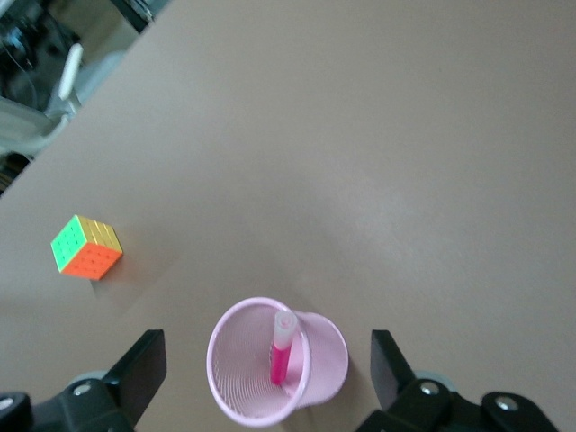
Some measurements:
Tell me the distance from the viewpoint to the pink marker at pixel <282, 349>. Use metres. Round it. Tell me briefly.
Approximately 0.26 meters.

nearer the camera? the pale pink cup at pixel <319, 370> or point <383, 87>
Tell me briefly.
Pretty sure it's the pale pink cup at pixel <319, 370>.

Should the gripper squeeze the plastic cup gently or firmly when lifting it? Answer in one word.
Gently

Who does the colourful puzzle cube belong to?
I can't tell from the photo who owns the puzzle cube.

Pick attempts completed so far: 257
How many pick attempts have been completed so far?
So far, 257 pick attempts have been completed.

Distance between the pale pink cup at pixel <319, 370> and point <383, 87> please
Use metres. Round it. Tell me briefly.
Approximately 0.31 meters.

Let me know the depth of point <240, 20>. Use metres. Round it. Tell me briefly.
The camera is 0.55 meters from point <240, 20>.

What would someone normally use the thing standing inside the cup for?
It looks like a marker, which is normally used for writing, drawing or highlighting.

